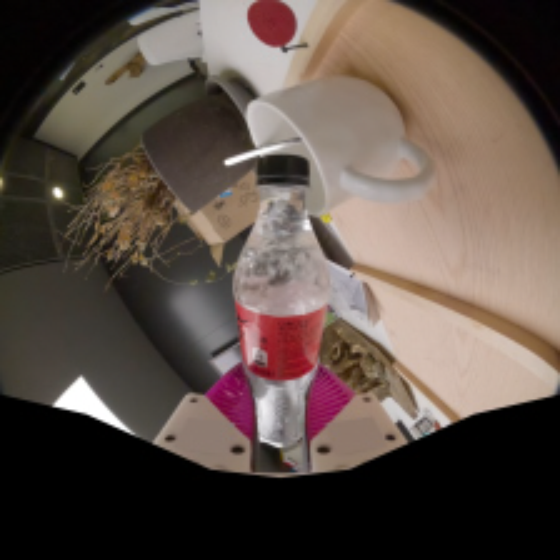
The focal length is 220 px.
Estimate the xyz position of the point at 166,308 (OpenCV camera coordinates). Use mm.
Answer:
(-1398, 364, 2377)

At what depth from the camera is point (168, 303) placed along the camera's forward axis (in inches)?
93.41

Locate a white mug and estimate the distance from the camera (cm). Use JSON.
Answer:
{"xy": [346, 126], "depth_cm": 8.4}

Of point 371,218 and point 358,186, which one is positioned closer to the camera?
point 358,186

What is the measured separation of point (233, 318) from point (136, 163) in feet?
7.547

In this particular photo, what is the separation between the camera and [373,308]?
395 mm

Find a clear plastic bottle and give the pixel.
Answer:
(278,288)

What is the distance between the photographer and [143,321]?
2363 mm

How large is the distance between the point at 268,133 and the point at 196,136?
21.3cm

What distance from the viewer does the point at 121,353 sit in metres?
1.746

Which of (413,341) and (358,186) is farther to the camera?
(413,341)

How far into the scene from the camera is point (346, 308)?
0.603 metres

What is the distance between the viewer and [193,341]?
2.474 m

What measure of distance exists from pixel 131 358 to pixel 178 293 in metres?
0.982

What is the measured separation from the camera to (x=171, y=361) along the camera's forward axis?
2475 mm

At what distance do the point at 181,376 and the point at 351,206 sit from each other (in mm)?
3031

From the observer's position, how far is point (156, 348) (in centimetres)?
242.2

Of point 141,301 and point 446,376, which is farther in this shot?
point 141,301

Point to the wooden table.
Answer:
(463, 201)

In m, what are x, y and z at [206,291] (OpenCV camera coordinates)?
(-0.862, 0.143, 2.405)
